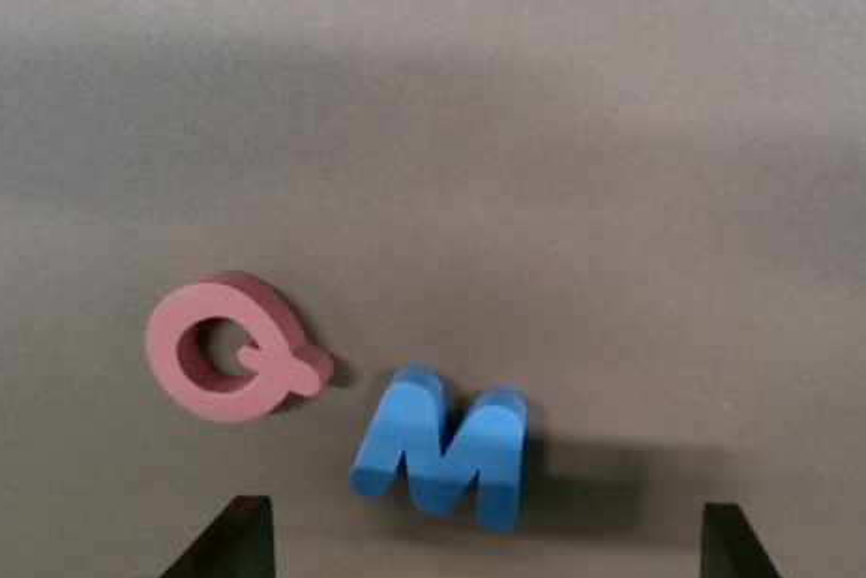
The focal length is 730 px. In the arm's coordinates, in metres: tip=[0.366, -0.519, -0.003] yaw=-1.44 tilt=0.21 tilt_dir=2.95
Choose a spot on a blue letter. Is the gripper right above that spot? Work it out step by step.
Blue letter: at (484, 447)
Spot straight below the gripper: (489, 536)
Error right in the picture ≈ 0.000 m
Error up in the picture ≈ 0.024 m
Picture right, in the arm's axes = (cos(yaw), sin(yaw)) = (cos(-1.44), sin(-1.44)) = (0.130, -0.991)
Picture up, in the arm's axes = (-sin(yaw), cos(yaw)) = (0.991, 0.130)
Move = error right × picture right + error up × picture up = 0.000 × (0.130, -0.991) + 0.024 × (0.991, 0.130) = (0.024, 0.003) m
New position = tip + move = (0.366, -0.519) + (0.024, 0.003) = (0.390, -0.516) m
Distance to move = √(0.024² + 0.003²) = 0.024 m
Lined up (within 0.02 m)? 0.024 ≥ 0.02, so no
